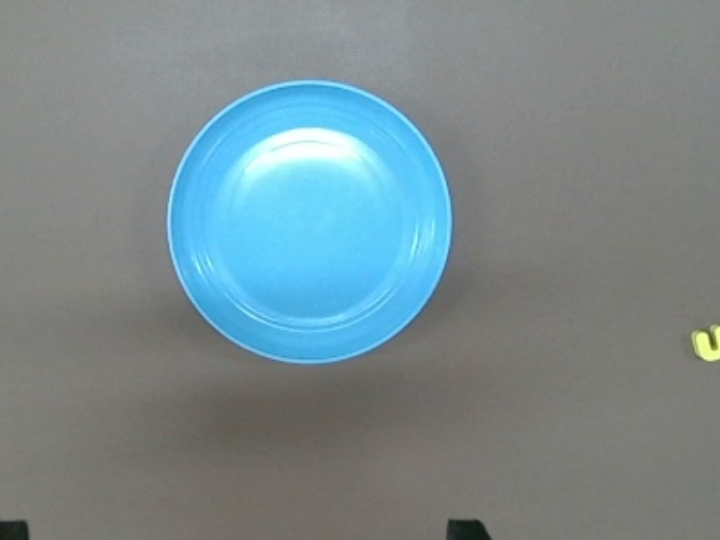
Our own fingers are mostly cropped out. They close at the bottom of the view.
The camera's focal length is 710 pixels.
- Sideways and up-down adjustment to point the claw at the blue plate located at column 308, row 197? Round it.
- right by 1 inch, up by 3 inches
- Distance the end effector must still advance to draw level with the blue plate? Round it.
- 14 inches
